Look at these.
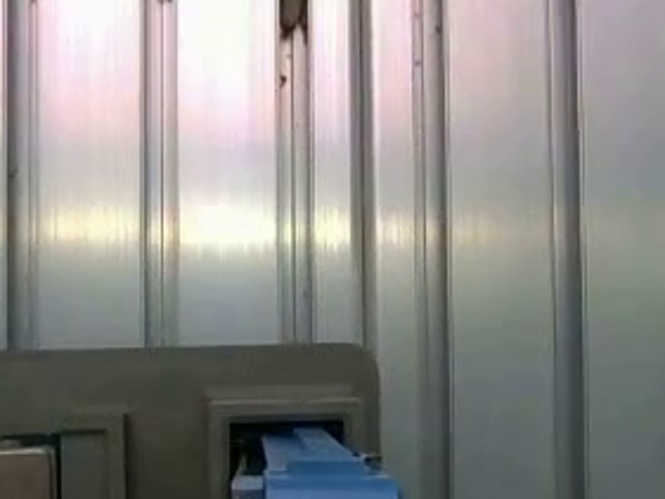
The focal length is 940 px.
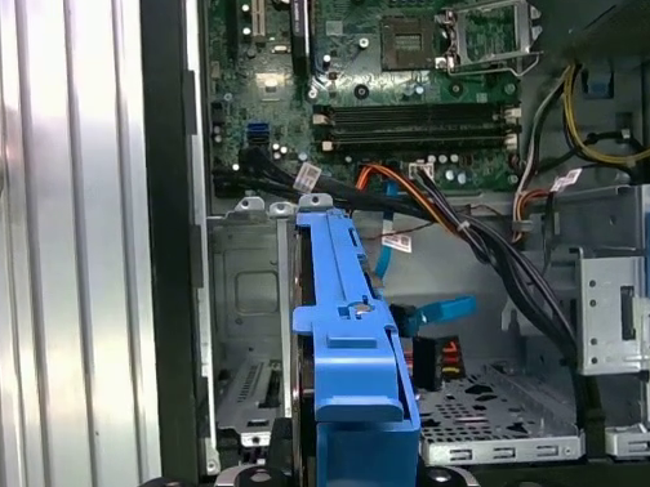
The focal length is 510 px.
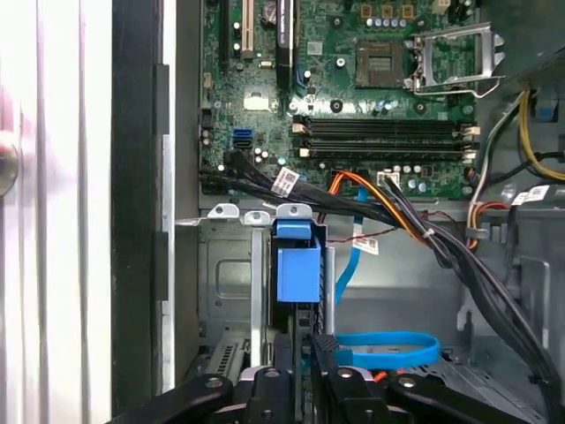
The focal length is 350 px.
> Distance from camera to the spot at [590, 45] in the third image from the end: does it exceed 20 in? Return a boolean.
False
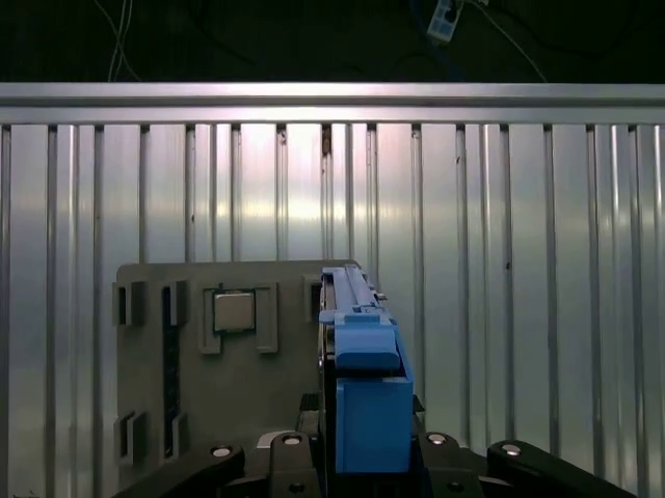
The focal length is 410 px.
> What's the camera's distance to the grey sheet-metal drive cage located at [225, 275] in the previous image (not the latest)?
12.9 in.
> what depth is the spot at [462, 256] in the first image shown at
11.1 in.
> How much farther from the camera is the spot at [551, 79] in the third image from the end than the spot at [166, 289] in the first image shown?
5.8 in.
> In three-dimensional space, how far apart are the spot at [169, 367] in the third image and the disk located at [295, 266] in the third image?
3.0 in.
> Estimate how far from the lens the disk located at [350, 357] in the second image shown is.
4.4 in.
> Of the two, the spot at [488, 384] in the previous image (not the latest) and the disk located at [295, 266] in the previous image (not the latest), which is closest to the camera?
The disk located at [295, 266] in the previous image (not the latest).
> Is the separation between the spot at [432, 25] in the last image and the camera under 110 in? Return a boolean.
True
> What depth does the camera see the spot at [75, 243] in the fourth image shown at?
14.1 in.
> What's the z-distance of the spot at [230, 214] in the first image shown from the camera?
10.9 in.
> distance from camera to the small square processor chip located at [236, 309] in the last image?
13.4 in.
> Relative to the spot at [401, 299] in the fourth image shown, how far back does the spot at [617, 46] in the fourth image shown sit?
34.7 in.
